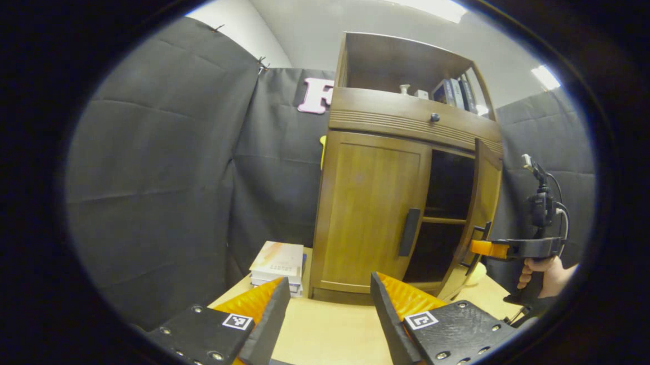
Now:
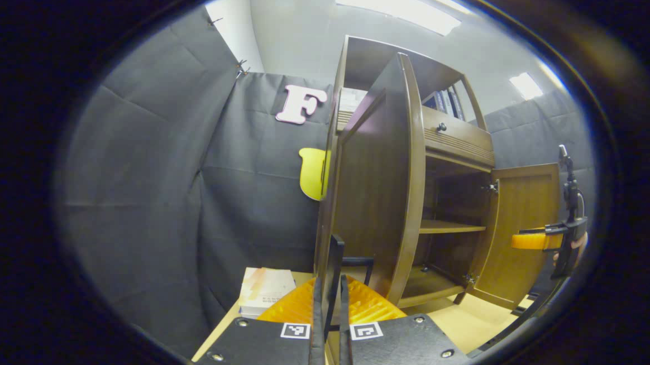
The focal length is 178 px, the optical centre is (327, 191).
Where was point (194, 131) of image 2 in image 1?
[223, 126]
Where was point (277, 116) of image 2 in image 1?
[299, 108]
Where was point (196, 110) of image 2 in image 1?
[223, 108]
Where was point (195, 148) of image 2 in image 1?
[226, 141]
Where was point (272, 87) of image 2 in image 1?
[292, 81]
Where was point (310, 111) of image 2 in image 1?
[329, 101]
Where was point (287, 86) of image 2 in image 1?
[307, 79]
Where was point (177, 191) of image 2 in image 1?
[211, 177]
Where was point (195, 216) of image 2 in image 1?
[227, 197]
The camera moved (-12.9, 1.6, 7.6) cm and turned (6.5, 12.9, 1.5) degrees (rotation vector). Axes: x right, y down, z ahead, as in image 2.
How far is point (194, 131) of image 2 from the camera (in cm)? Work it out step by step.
Same point in image 1: (223, 126)
Lens distortion: too large to triangulate
Depth: about 61.0 cm
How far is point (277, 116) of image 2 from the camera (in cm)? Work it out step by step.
Same point in image 1: (299, 108)
Lens distortion: too large to triangulate
Depth: about 93.5 cm
